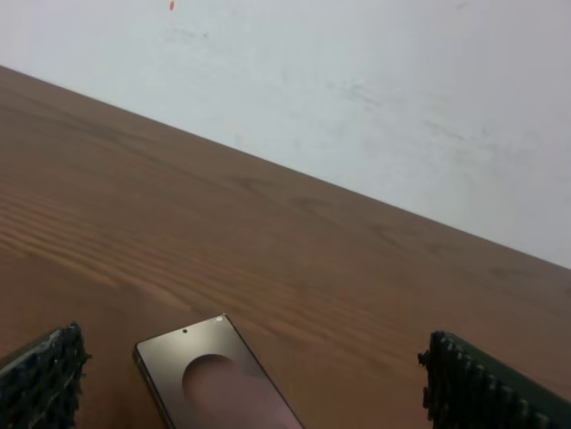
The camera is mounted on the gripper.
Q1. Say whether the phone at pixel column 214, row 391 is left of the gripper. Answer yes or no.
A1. Yes.

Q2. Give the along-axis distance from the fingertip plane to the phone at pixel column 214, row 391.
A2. Approx. 10.5 centimeters.

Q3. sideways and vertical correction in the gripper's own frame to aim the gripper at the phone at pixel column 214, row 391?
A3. Left: 3.1 centimeters; down: 14.3 centimeters.

